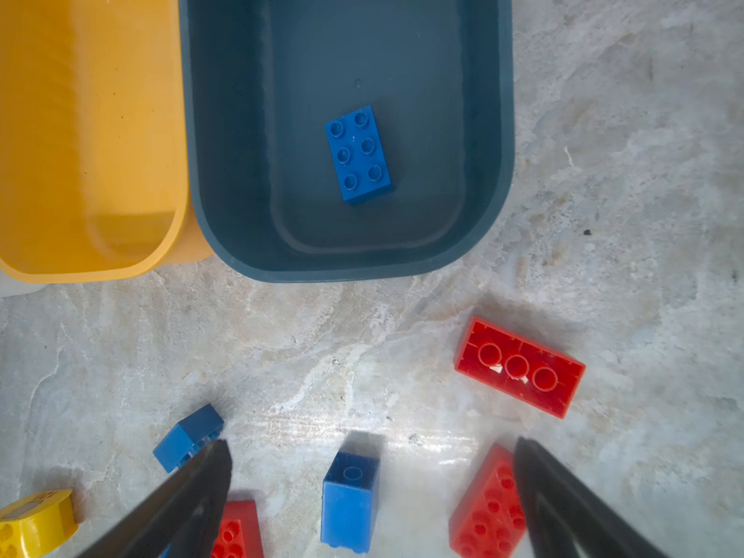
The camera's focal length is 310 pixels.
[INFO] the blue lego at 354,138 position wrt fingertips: left: 1 centimeter / up: 7 centimeters / forward: 15 centimeters
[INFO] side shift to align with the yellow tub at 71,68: left: 24 centimeters
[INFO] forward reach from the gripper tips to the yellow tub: 24 centimeters
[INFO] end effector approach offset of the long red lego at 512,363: 8 centimeters
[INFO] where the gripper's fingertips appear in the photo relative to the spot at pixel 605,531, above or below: above
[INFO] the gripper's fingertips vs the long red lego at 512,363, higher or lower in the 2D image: lower
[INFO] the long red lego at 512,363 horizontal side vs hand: right
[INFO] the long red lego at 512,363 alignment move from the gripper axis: right: 8 centimeters / down: 4 centimeters
